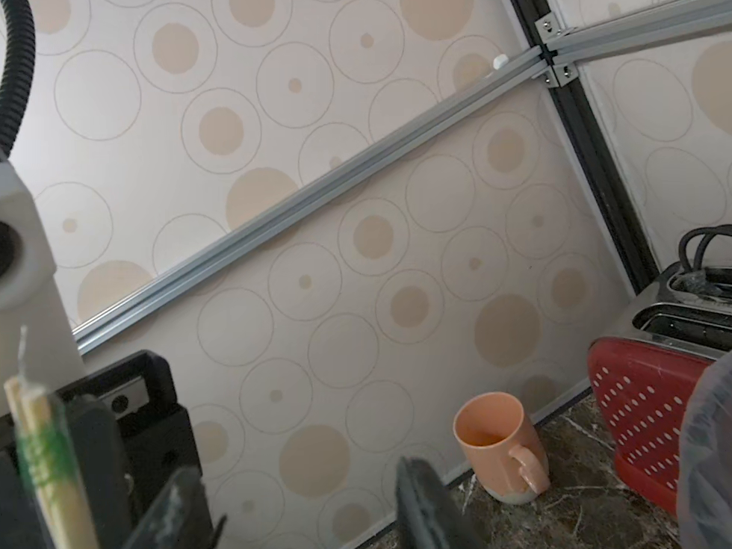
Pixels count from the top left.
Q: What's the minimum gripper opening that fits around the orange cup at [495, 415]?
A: 8 centimeters.
